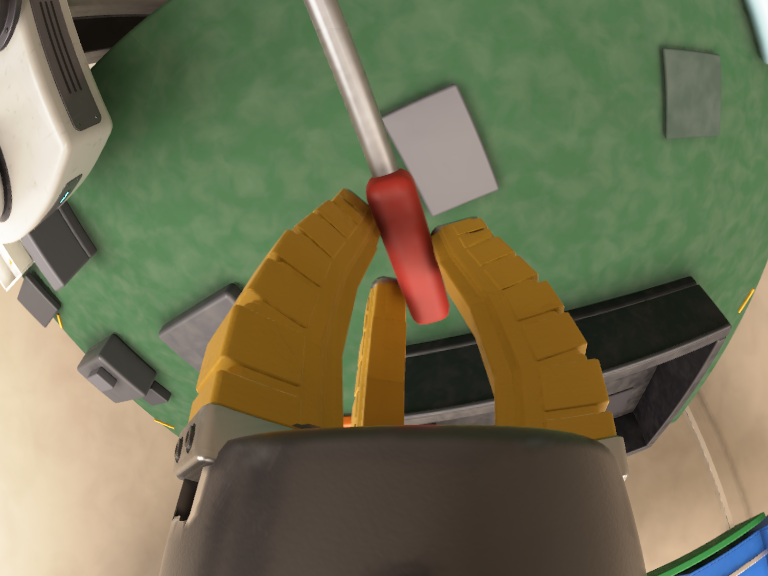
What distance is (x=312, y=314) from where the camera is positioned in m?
0.067

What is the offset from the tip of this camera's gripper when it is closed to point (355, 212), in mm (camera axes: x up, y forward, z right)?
(12, -25, -16)

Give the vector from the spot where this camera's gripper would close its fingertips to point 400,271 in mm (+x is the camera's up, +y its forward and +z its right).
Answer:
(-7, -7, 0)

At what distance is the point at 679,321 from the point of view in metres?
0.434

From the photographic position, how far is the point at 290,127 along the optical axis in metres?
0.377

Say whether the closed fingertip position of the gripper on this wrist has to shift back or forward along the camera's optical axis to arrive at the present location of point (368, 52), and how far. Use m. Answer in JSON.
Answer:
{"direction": "forward", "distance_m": 0.183}

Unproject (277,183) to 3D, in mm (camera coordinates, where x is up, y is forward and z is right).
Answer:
(143, 426, -146)

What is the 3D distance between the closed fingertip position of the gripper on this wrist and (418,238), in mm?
18

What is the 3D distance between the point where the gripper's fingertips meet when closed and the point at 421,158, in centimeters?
29.1

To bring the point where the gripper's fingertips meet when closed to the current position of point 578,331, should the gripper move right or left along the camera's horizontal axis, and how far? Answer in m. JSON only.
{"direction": "right", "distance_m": 0.040}

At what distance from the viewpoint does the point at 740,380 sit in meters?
1.432

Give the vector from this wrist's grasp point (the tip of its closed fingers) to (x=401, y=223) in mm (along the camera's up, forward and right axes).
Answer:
(9, -21, 0)

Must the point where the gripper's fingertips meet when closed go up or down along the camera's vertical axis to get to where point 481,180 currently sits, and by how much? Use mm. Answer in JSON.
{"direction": "up", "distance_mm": 124}

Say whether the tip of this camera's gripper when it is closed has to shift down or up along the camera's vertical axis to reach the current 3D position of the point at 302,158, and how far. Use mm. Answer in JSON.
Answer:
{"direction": "up", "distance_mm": 156}

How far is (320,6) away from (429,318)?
12.6 centimetres

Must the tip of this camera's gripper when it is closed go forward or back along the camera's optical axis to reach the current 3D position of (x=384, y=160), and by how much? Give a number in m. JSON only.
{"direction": "back", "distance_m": 0.027}

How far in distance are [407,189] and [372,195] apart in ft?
0.039

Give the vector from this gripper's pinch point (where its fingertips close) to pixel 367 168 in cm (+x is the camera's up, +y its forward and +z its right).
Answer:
(14.2, 27.7, -2.8)

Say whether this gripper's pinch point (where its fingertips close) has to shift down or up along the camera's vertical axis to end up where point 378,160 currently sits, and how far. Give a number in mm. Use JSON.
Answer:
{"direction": "up", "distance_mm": 30}
